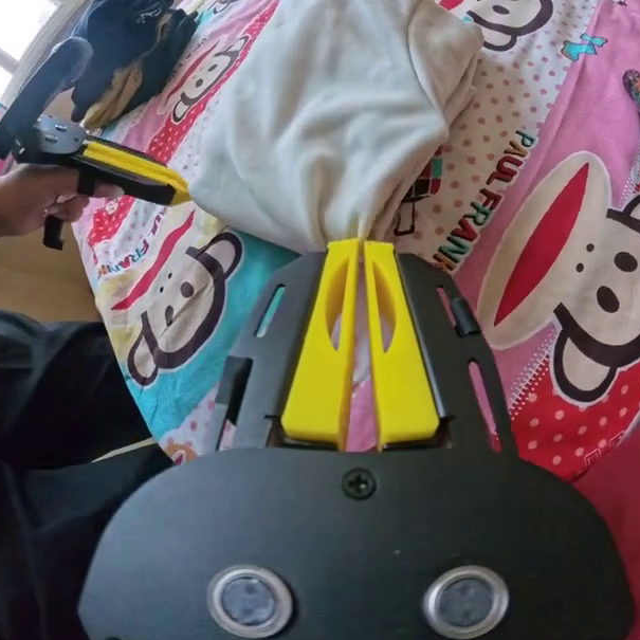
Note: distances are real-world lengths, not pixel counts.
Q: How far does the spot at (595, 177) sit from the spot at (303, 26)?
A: approx 30.7 centimetres
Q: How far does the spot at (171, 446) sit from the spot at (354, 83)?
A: approx 38.3 centimetres
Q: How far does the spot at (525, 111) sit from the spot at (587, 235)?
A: approx 14.5 centimetres
